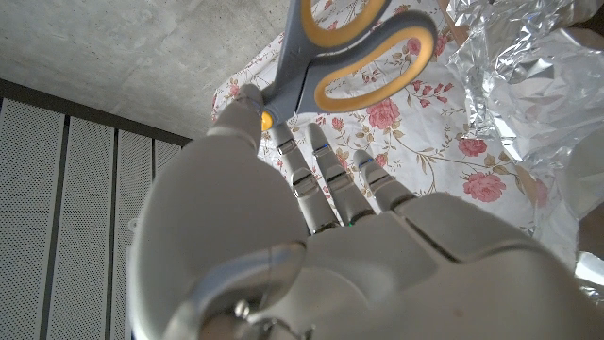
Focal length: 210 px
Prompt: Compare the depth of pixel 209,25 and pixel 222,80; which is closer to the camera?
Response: Pixel 209,25.

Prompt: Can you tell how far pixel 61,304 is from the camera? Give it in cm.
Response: About 86.1 centimetres.

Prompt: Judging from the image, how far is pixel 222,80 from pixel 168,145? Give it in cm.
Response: About 62.3 centimetres.

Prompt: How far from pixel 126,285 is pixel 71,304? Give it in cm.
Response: About 19.2 centimetres.

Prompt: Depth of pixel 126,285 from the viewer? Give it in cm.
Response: About 104.5 centimetres.

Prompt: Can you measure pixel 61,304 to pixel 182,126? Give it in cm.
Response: About 102.3 centimetres.

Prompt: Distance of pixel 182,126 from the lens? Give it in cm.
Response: About 147.1 centimetres.

